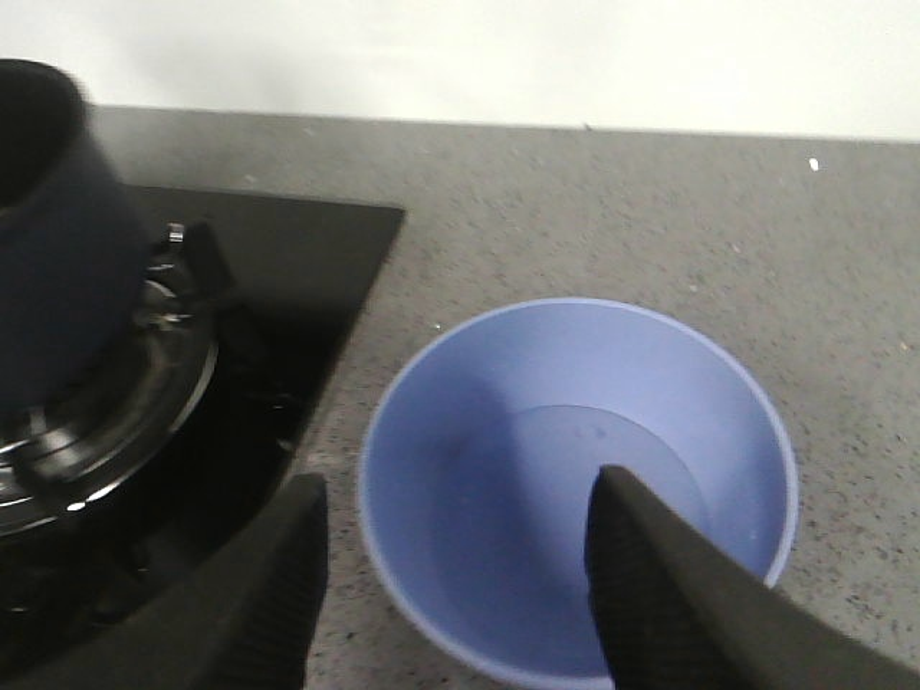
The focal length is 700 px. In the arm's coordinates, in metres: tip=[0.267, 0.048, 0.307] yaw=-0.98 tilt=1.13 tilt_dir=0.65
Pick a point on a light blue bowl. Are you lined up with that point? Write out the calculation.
Light blue bowl: at (493, 431)
Spot straight below the gripper: below the image
Error right in the image ≈ -0.007 m
Error up in the image ≈ 0.128 m
Image right, in the arm's axes = (cos(yaw), sin(yaw)) = (cos(-0.98), sin(-0.98)) = (0.557, -0.830)
Image up, in the arm's axes = (-sin(yaw), cos(yaw)) = (0.830, 0.557)
Move = error right * image right + error up * image up = -0.007 * (0.557, -0.830) + 0.128 * (0.830, 0.557) = (0.102, 0.077) m
Goal = tip + move = (0.267, 0.048) + (0.102, 0.077) = (0.369, 0.125) m
Length of the move = sqrt(0.102^2 + 0.077^2) = 0.128 m
Lined up (within 0.02 m)? 0.128 >= 0.02, so no
